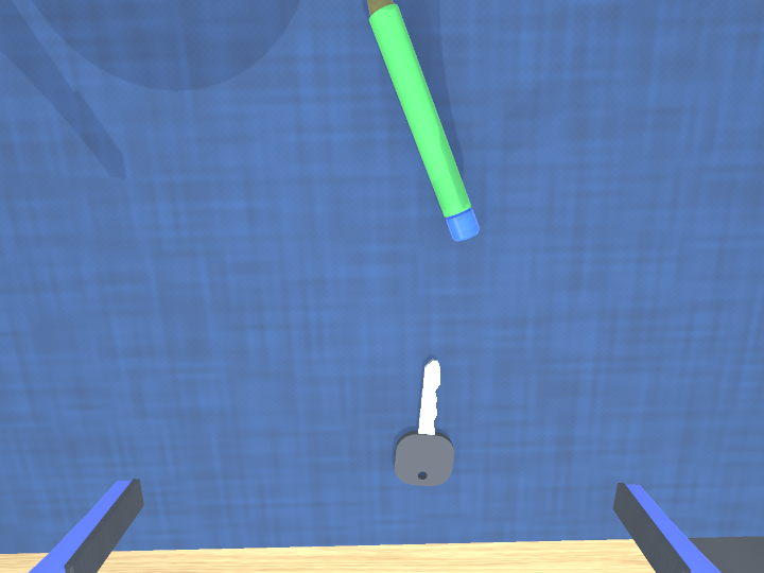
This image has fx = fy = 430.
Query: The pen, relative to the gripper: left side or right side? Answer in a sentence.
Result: Relative to my fingers, the pen is on my right.
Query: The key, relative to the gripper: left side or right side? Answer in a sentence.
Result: Relative to my fingers, the key is on my right.
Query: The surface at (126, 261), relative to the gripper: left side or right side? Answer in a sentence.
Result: Relative to my fingers, the surface at (126, 261) is on my left.
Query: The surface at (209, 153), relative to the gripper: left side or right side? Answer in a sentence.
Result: Relative to my fingers, the surface at (209, 153) is on my left.
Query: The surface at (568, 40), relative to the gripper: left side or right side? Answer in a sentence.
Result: Relative to my fingers, the surface at (568, 40) is on my right.
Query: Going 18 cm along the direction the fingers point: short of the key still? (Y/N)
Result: N
